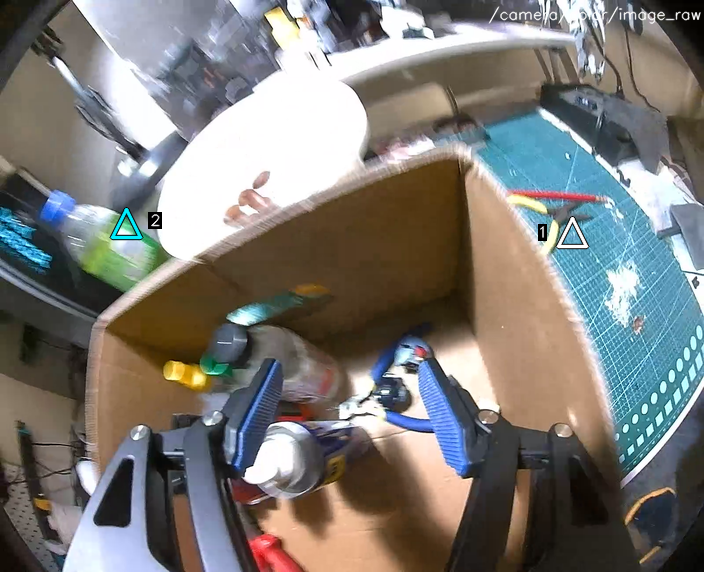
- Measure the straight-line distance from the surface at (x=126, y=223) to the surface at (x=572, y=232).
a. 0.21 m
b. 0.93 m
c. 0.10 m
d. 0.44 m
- d
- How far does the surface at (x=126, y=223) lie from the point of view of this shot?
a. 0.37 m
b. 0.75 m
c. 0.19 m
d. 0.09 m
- c
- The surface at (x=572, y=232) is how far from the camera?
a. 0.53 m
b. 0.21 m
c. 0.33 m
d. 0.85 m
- b
